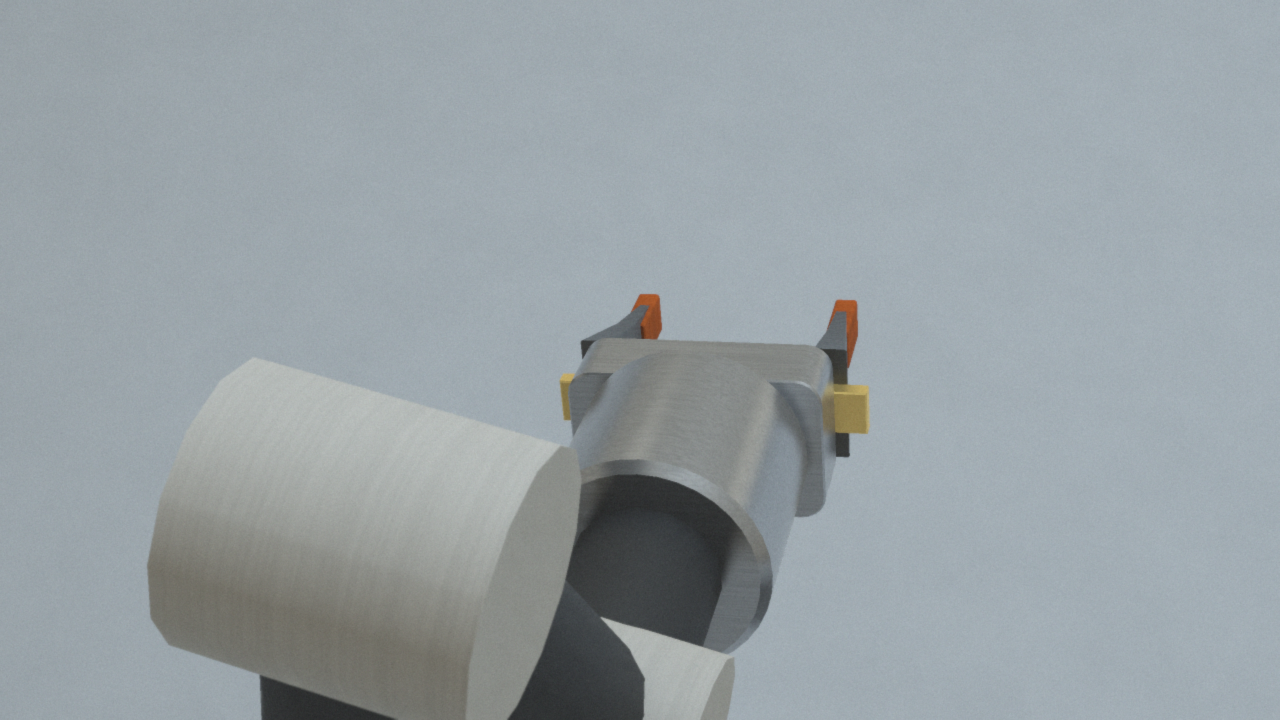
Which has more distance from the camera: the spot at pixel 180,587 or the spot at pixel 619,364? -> the spot at pixel 619,364
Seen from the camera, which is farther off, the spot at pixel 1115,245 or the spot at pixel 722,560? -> the spot at pixel 1115,245
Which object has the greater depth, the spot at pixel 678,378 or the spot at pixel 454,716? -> the spot at pixel 678,378
